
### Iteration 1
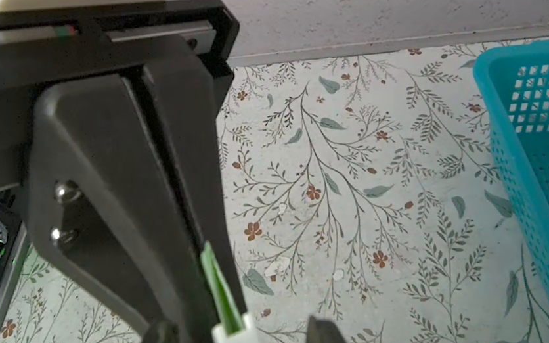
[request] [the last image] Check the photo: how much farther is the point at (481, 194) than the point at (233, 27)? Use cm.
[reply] 32.8
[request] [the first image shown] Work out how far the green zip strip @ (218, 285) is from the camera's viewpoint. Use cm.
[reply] 10.6

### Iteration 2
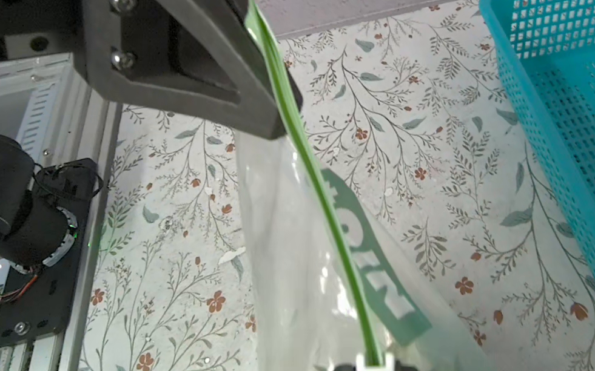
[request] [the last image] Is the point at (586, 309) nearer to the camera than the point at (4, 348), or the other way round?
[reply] point at (586, 309)
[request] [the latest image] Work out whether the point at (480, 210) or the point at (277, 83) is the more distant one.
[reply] point at (480, 210)

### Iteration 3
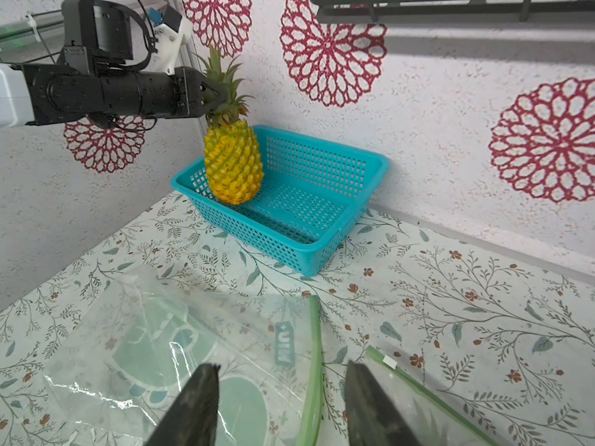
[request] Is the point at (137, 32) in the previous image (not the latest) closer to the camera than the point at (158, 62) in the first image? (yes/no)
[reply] No.
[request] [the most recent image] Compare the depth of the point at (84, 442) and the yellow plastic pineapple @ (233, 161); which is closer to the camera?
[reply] point at (84, 442)

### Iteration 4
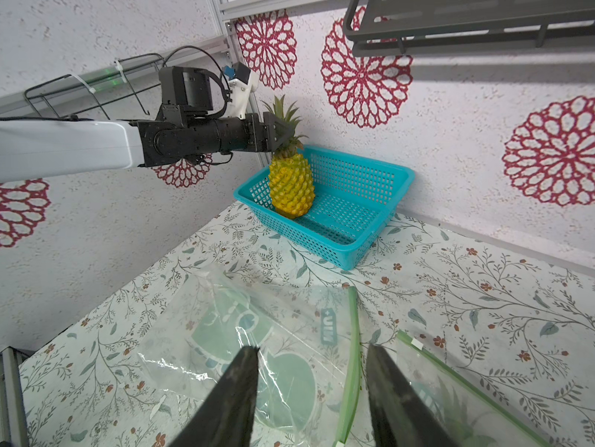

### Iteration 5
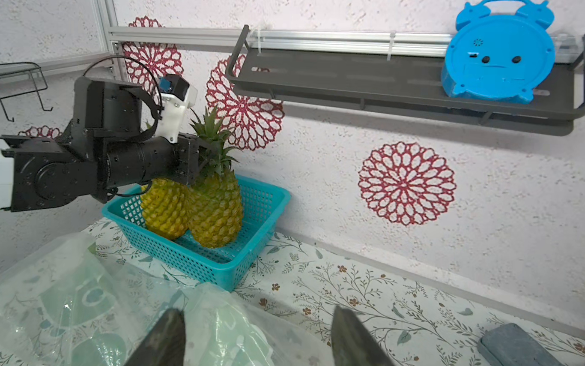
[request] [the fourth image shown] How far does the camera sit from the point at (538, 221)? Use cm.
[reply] 44.2
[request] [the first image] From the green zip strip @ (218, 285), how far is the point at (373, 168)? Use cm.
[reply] 41.9
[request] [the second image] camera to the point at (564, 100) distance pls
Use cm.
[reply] 44.8
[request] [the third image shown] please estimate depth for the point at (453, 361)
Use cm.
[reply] 41.3
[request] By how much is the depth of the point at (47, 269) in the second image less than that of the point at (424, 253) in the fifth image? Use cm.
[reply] 14.7
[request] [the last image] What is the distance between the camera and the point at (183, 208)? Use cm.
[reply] 65.1
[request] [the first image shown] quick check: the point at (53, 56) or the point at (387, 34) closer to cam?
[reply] point at (53, 56)
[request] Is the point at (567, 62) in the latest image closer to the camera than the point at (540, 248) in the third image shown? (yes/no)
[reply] Yes.
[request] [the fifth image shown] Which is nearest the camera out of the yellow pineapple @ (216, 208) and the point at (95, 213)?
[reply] yellow pineapple @ (216, 208)
